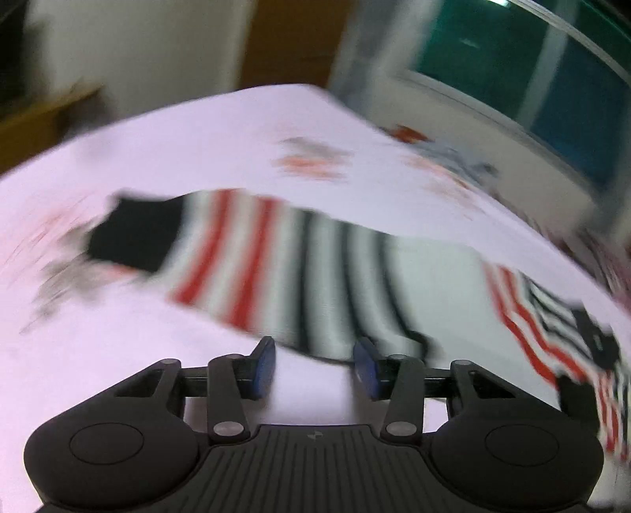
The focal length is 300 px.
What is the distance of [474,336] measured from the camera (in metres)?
0.206

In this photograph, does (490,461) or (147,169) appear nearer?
(490,461)

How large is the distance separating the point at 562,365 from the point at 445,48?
1955mm

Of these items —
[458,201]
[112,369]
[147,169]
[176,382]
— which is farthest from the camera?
[458,201]

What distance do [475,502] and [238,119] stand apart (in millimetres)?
444

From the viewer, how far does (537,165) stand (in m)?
1.390

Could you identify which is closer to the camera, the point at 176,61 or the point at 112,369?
the point at 112,369

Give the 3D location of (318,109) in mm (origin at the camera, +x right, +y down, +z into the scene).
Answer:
(3, -308, 491)

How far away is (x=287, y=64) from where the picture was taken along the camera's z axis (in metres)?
1.712

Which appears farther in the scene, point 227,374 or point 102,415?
point 227,374

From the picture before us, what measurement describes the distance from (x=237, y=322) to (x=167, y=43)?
215.9 cm

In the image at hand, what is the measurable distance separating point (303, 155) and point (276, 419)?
0.306 m

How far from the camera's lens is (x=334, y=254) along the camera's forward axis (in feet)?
0.733

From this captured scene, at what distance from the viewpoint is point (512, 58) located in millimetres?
1140

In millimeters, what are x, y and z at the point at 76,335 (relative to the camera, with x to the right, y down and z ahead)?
(-135, 34, 121)

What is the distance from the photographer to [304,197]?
27.7 cm

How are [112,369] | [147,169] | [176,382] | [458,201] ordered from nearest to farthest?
[176,382], [112,369], [147,169], [458,201]

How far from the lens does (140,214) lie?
192mm

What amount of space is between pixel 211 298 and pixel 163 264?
0.139 ft

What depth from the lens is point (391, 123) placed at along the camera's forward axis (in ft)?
5.540

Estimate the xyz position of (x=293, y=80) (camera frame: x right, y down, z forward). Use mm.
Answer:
(-164, -1374, 1759)

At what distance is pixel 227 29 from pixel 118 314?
2514 mm

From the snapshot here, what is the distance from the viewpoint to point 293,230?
228mm
